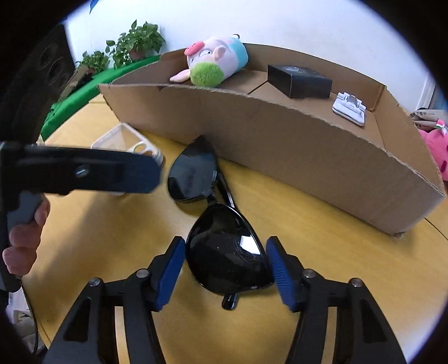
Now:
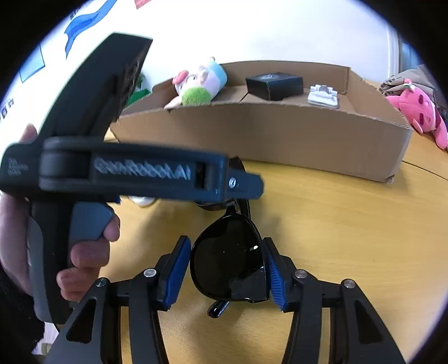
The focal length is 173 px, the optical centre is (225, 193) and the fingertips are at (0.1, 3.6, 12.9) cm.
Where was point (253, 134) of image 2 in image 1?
[258, 139]
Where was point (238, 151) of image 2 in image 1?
[235, 154]
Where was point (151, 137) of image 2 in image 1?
[140, 114]
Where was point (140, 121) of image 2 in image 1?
[130, 94]
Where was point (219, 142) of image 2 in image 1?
[215, 138]
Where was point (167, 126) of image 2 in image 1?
[158, 105]
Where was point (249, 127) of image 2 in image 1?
[254, 129]
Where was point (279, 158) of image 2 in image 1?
[282, 175]
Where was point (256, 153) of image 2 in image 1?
[256, 162]
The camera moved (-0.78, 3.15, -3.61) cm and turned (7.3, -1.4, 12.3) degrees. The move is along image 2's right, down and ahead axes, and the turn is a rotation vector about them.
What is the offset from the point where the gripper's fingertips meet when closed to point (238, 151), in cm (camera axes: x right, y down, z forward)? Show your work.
Same point in image 1: (235, 154)
Lens distortion: small
Without the rotation = (235, 154) rotated by (-7.3, 1.4, -12.3) degrees = (233, 175)
Disparity in y = 175 − 151 = 24 px
Pixels from centre = 175 − 193 = -18 px
Depth = (focal length × move down − pixels from centre × move ahead) / disparity = (173 × 3.15 − (-18) × (-3.61)) / 24 = (544.95 − 64.98) / 24 = 479.97 / 24 = 20.0 cm
Right of the camera ≈ 1.6 cm
Down from the camera ≈ -5.1 cm
Offset = (right, down, depth) − fingertips = (1.6, -5.1, 20.0) − (0.1, 3.6, 12.9) = (1.5, -8.7, 7.1) cm
If I closed now, would that point be between the fingertips? no
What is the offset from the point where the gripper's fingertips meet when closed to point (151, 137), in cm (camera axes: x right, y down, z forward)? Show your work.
Same point in image 1: (140, 114)
Lens distortion: too large to triangulate
Depth by eye ≈ 22.9 cm
Right of the camera ≈ -11.0 cm
Down from the camera ≈ -8.4 cm
Offset = (right, down, depth) − fingertips = (-11.0, -8.4, 22.9) − (0.1, 3.6, 12.9) = (-11.1, -12.0, 10.0) cm
If I closed now, would that point be between the fingertips? no
